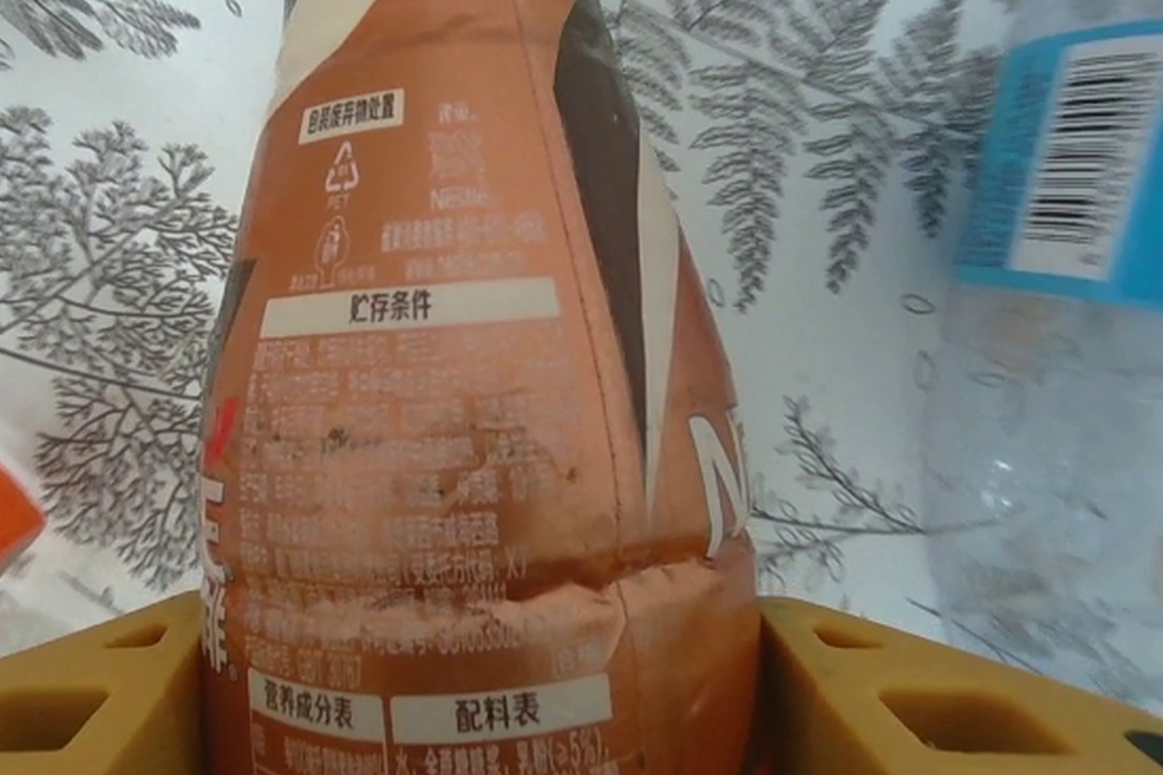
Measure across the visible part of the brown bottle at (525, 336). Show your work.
Physical size: about 4.7 cm
Edges: (212, 341), (716, 333)
Apparent size = sqrt((716 - 212)^2 + (341 - 333)^2) = 504 px
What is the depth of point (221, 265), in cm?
14.1
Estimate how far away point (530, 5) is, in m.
0.075
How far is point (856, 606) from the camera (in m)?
0.154
